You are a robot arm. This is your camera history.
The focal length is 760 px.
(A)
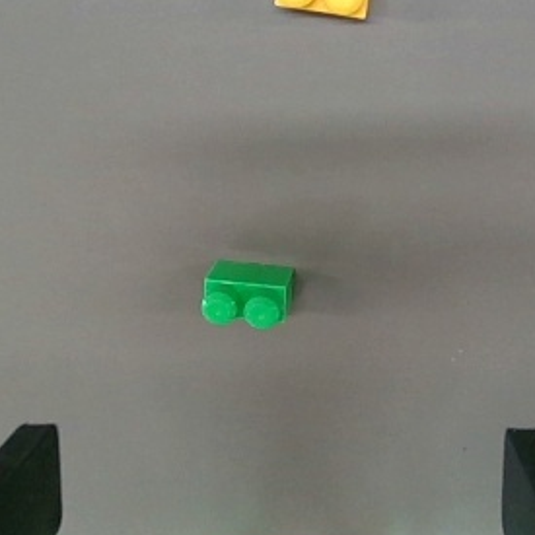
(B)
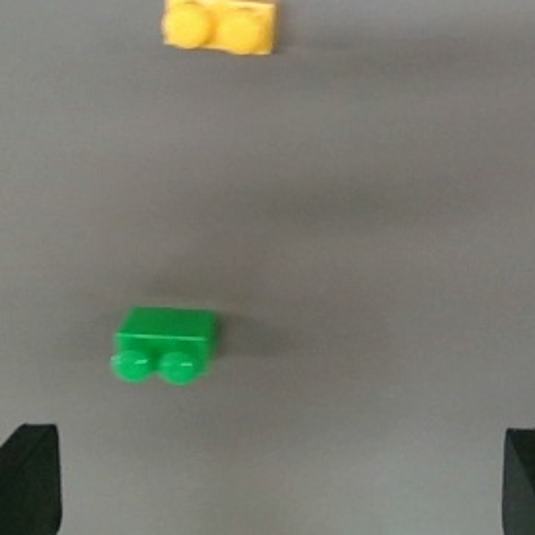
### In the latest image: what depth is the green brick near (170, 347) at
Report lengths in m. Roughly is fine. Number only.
0.52

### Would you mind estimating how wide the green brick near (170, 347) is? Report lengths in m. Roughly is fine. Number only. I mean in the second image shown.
0.07

